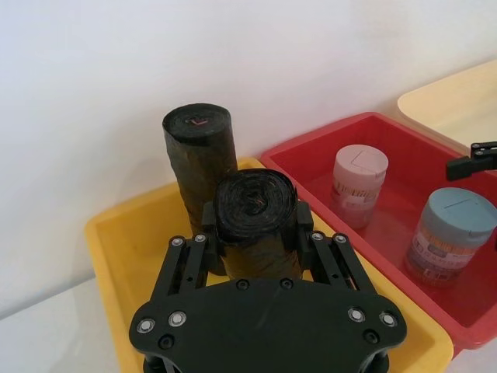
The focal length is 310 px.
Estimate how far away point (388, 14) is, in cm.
34.8
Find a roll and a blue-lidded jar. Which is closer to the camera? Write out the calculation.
Roll: pixel (256, 198), depth ≈ 16.3 cm
Blue-lidded jar: pixel (458, 221), depth ≈ 23.6 cm
Comparison: 16.3 < 23.6
Answer: roll
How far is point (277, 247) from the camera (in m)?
0.156
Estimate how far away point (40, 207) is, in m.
0.252
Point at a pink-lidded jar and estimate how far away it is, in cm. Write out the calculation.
Location: (361, 165)
Opposite edges: (333, 180), (379, 191)
Apparent size = √((379 - 333)² + (191 - 180)²) = 47 px
Actual size ≈ 4.7 cm
Depth = focal length × actual size / apparent size = 310 × 4.7 / 47 = 31.0 cm
